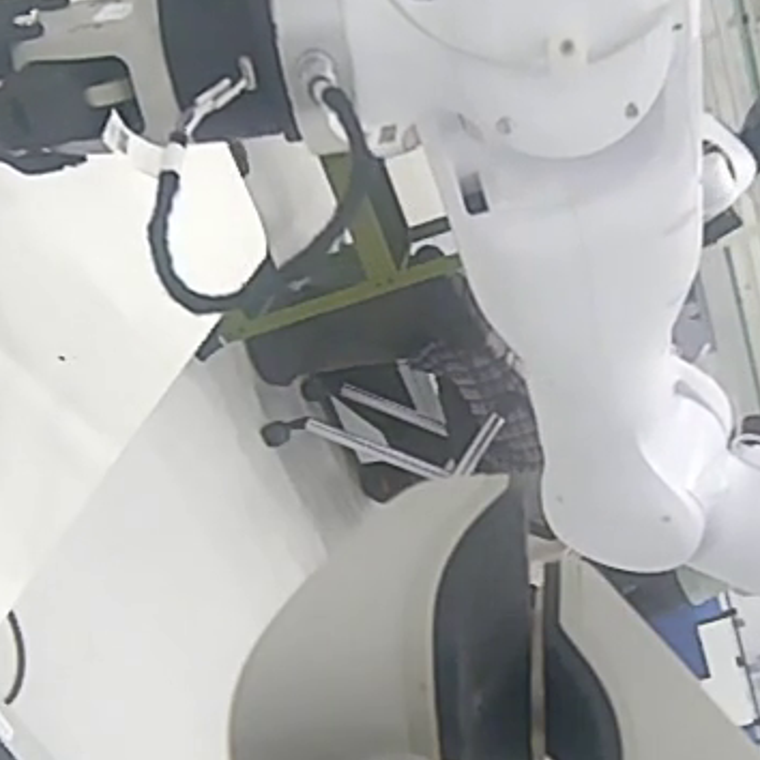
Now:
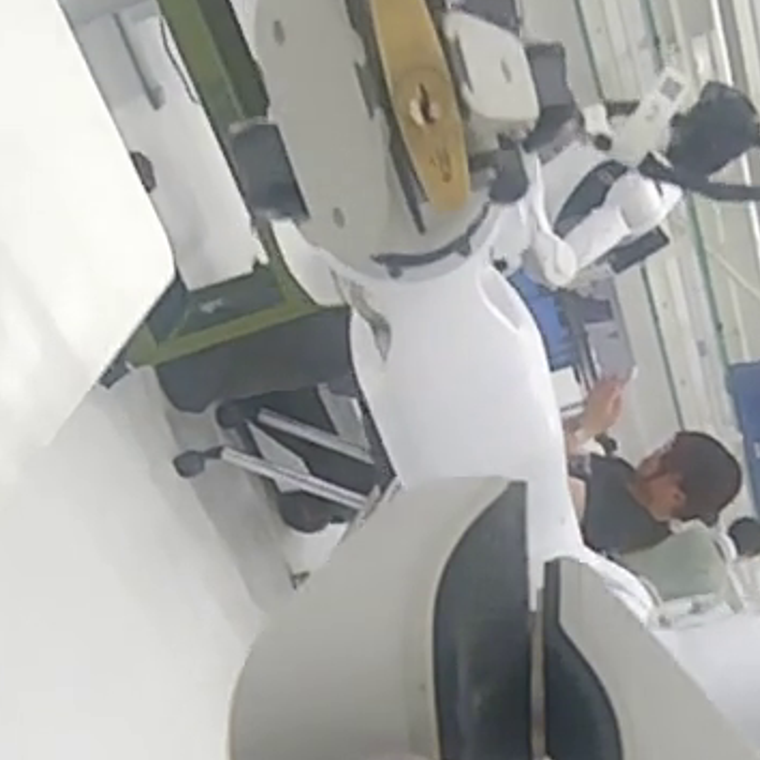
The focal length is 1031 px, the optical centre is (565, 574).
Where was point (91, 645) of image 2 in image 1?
[189, 596]
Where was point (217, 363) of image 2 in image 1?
[303, 339]
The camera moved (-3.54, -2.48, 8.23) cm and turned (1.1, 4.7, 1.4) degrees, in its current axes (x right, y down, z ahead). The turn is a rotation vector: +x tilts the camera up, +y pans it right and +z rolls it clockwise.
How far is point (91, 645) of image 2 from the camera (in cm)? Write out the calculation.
Match in image 1: (189, 596)
Lens distortion: small
Without the rotation = (189, 596) rotated by (-1.1, -4.7, -1.4) degrees = (91, 627)
Disparity in y = 627 − 645 = -18 px
Pixels from centre = 627 − 574 = 53 px
Depth = (focal length × move down − pixels from centre × move ahead) ÷ disparity = (1031 × (-2.48) − 53 × 8.23) ÷ (-18) = (-2556.88 − 436.19) ÷ (-18) = -2993.07 ÷ (-18) = 166.3 cm
